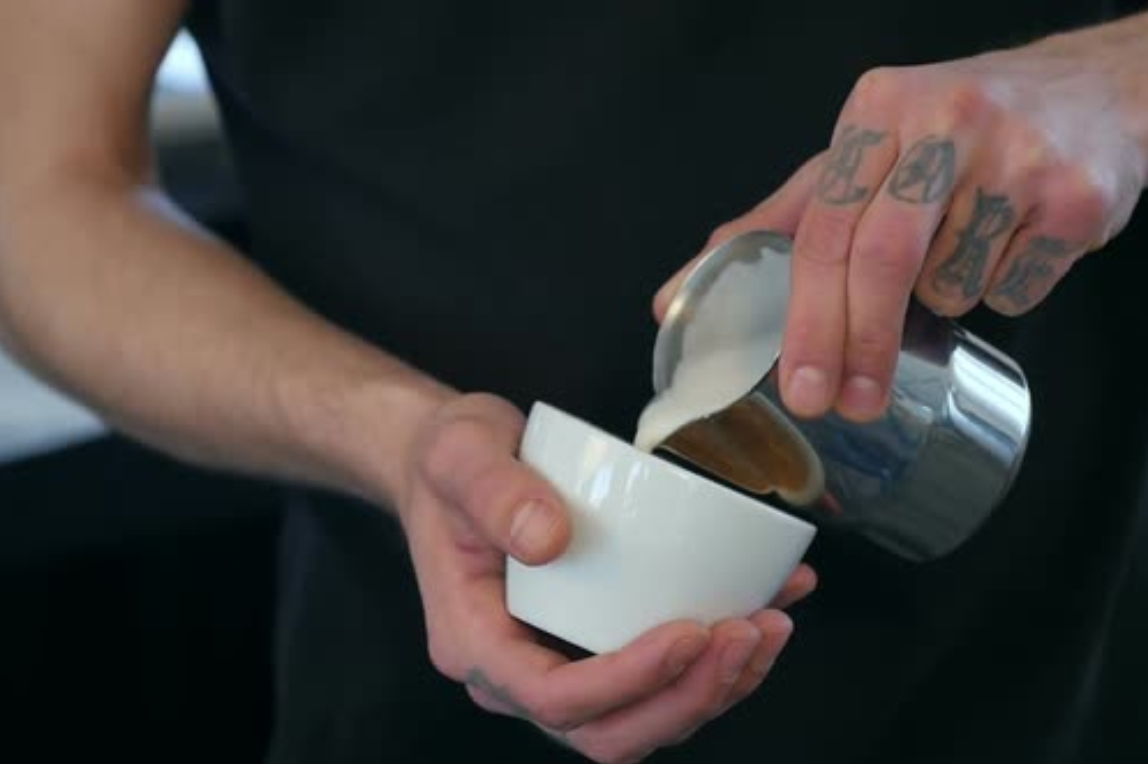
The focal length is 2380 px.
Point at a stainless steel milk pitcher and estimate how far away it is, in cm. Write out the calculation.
Position in the image: (844, 458)
Edges: (659, 338), (1010, 481)
Span in the image = √((1010 − 659)² + (481 − 338)²) = 379 px
True span ≈ 11.8 cm
Depth = focal length × true span ÷ span in the image = 2380 × 11.8 ÷ 379 = 74.1 cm
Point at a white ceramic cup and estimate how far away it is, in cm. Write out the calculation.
Position in the image: (643, 541)
Edges: (523, 460), (791, 573)
Span in the image = √((791 − 523)² + (573 − 460)²) = 291 px
True span ≈ 8.6 cm
Depth = focal length × true span ÷ span in the image = 2380 × 8.6 ÷ 291 = 70.3 cm
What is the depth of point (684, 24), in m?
0.849
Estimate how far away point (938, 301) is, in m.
0.703
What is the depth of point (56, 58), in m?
0.931
